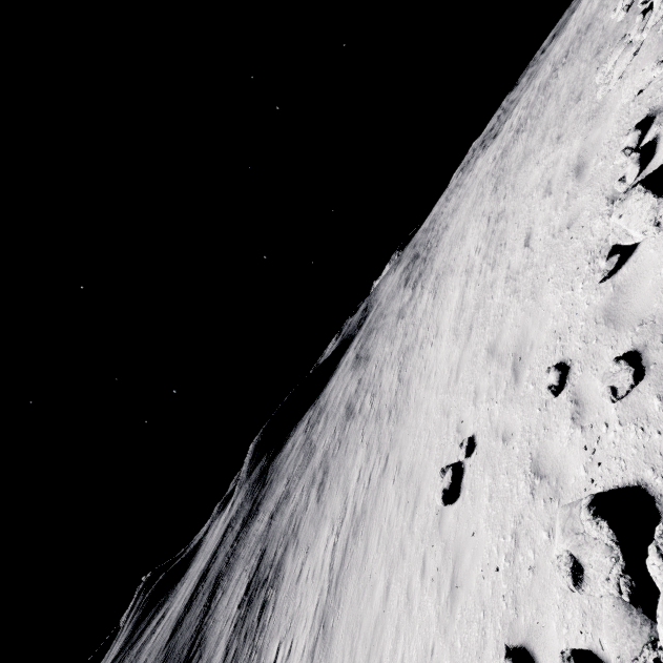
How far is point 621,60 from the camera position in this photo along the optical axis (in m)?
6.51

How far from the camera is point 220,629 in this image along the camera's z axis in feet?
131

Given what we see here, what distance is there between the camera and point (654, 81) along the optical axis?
5.21 metres

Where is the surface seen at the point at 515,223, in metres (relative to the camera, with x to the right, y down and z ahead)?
(5.72, -3.35, 10.41)

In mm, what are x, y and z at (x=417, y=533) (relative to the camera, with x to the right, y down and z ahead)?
(2392, 5557, 9233)

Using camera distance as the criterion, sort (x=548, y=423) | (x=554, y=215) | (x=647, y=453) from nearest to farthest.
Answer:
1. (x=647, y=453)
2. (x=548, y=423)
3. (x=554, y=215)

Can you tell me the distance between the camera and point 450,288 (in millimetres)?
18004

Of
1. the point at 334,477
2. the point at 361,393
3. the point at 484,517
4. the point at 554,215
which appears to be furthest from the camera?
the point at 361,393

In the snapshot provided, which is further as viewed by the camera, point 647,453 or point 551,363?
point 551,363

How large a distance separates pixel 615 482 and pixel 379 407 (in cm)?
2108

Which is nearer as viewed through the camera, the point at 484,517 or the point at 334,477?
the point at 484,517

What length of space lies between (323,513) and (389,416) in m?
12.4

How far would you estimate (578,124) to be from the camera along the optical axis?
8.17m

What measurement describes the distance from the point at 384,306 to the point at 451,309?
41559mm

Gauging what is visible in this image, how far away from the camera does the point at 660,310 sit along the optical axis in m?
3.47

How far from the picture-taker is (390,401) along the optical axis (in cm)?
2153

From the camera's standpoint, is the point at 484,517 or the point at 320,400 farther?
the point at 320,400

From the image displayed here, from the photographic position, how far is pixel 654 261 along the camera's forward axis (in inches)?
151

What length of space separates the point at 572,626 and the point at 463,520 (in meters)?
3.49

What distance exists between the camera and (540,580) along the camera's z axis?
3.99 m

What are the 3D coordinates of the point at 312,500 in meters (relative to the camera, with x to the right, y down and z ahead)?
(-1.76, 16.33, 32.40)

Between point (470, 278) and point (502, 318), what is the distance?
626cm

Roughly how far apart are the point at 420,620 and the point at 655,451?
6672 millimetres
